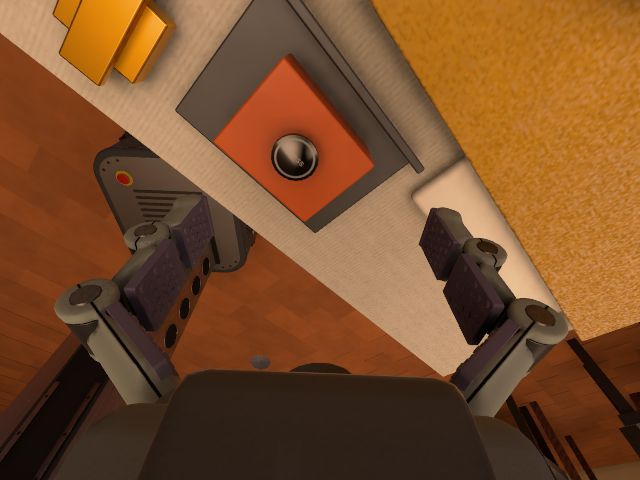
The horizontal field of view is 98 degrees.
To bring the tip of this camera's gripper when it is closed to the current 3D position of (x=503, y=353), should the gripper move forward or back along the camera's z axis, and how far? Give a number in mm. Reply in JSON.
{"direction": "back", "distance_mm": 67}

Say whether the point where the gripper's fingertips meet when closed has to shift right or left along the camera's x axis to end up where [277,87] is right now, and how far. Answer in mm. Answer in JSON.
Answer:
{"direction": "left", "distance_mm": 28}

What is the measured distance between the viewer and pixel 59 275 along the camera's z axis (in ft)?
4.643

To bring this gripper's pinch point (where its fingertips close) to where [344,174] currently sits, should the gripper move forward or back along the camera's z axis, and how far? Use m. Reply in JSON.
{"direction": "forward", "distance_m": 0.086}

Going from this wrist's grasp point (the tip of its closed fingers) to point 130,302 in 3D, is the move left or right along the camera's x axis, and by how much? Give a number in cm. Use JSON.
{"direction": "left", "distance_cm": 5.9}

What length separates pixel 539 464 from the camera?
0.043 metres

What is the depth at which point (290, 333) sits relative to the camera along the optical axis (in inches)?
66.53

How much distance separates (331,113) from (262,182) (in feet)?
0.253

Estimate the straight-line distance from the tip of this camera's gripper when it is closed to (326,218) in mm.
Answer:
169

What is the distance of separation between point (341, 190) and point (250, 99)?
0.096 m

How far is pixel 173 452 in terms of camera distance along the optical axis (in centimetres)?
2.4

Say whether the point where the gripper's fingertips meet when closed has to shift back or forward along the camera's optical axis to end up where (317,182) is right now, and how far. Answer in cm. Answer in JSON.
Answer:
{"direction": "forward", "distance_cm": 9.0}

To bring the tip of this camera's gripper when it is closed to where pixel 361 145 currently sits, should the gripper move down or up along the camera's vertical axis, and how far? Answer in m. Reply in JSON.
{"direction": "up", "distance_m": 0.067}

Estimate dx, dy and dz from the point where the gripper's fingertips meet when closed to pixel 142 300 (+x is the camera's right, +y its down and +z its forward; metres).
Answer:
(-0.055, 0.029, -0.052)

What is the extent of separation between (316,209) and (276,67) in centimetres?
11.0

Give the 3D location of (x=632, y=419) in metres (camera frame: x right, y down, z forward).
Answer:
(1.503, 0.863, 1.337)

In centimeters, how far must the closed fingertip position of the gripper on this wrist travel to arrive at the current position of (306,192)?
10.1

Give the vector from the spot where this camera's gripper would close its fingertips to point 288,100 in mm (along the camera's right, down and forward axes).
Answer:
(-21, -87, 53)

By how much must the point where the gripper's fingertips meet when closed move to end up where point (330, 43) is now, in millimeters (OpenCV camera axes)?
(8, -129, 57)

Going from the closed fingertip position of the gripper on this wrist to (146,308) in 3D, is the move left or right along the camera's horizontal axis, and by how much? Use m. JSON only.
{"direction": "left", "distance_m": 0.056}
